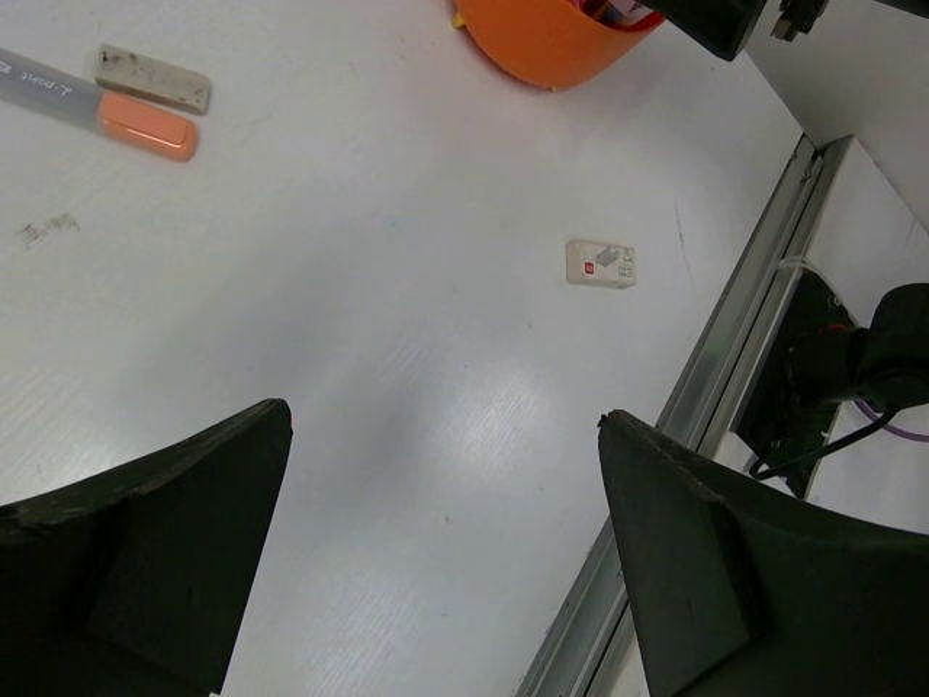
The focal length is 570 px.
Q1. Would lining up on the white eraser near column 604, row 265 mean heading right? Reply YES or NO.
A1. YES

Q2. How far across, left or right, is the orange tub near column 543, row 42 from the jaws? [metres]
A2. right: 0.056 meters

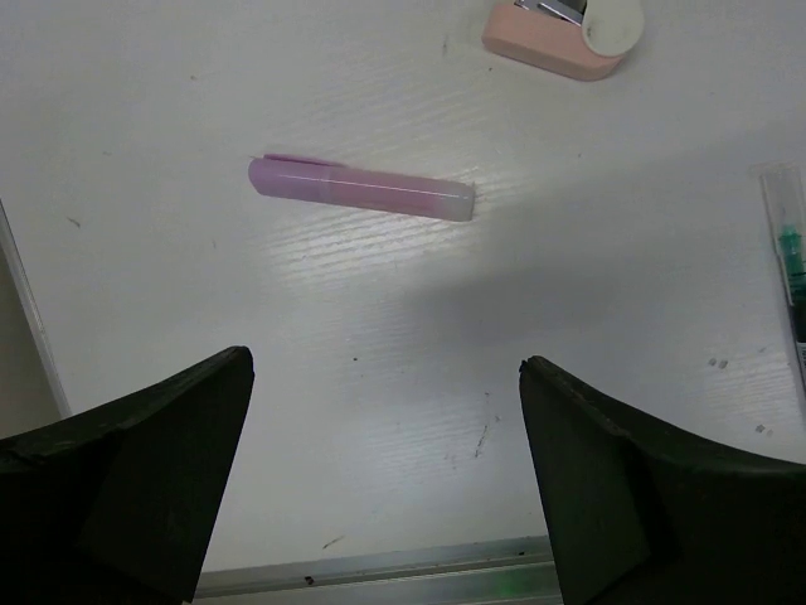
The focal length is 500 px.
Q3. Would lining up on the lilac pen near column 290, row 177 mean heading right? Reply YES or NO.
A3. NO

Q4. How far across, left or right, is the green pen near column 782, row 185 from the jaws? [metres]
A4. right: 0.185 meters

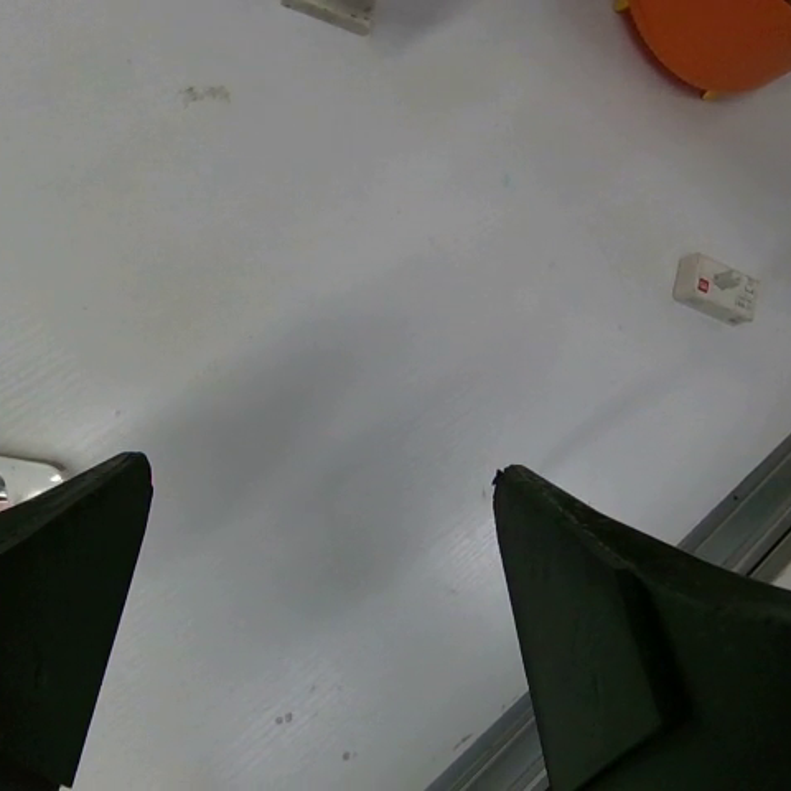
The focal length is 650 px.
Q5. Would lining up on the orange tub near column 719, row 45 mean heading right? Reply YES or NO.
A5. YES

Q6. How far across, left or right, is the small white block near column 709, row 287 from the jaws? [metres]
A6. right: 0.245 meters

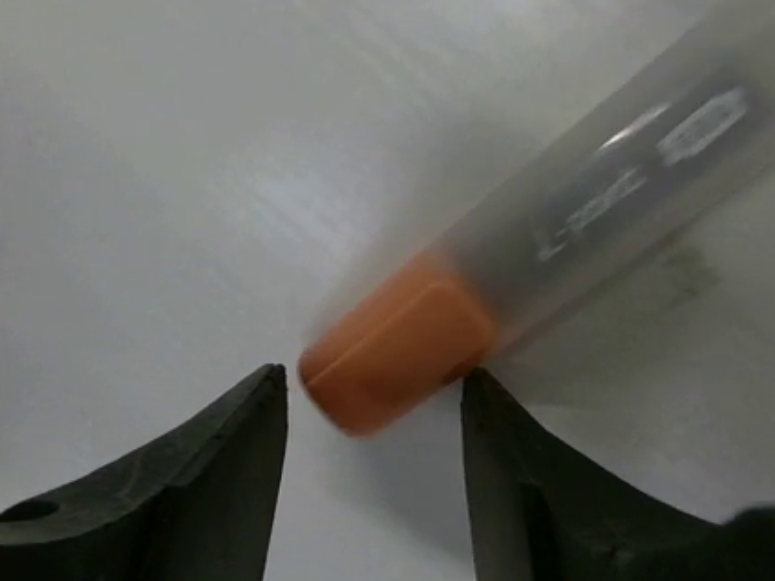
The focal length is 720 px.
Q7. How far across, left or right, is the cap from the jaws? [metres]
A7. right: 0.010 meters

